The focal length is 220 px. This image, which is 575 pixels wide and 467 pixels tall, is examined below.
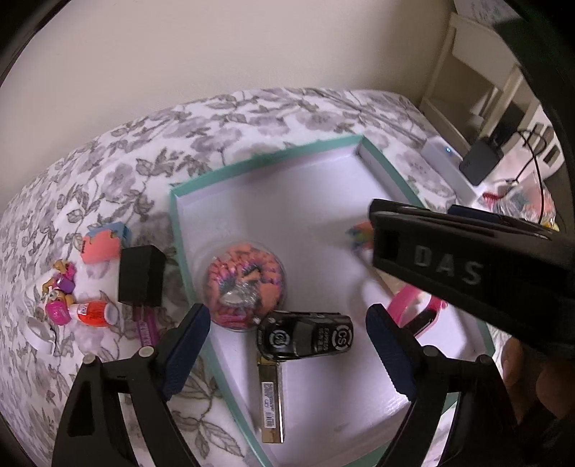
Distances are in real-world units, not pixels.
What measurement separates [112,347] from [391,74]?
0.670 metres

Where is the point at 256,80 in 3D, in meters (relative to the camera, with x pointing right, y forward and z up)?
(-0.057, 0.334, 0.320)

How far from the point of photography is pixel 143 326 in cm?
15.6

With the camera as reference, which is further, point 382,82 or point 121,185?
point 382,82

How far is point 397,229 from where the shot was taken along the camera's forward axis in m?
0.063

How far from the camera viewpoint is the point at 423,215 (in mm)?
67

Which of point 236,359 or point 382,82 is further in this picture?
point 382,82

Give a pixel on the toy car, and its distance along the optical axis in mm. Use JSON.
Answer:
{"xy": [306, 338], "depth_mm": 128}

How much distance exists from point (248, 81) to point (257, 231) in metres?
0.331

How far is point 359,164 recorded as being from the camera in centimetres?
25.1

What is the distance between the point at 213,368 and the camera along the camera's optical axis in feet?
0.434

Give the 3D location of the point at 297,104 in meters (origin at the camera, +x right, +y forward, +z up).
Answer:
(0.018, 0.312, 0.236)

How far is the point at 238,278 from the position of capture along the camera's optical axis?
0.535 ft

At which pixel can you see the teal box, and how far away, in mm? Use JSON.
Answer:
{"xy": [176, 230], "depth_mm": 178}

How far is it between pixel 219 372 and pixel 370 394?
12.4 cm

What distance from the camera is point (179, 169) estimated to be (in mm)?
243

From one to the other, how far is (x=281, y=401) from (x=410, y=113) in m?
0.501

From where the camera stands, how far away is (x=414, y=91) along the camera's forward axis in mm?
380

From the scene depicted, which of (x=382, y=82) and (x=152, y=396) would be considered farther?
(x=382, y=82)
